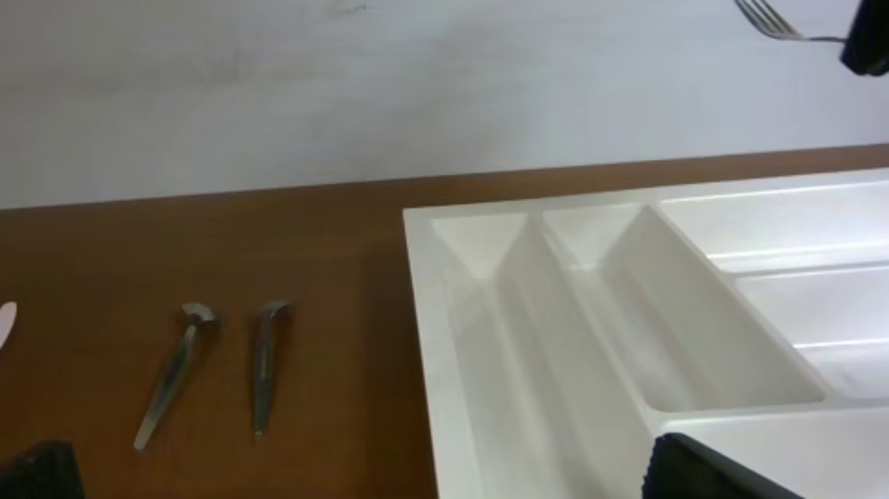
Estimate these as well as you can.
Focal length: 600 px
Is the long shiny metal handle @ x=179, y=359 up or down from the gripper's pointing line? Down
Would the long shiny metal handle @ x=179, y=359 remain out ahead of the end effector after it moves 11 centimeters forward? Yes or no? Yes
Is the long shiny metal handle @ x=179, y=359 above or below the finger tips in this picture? Above
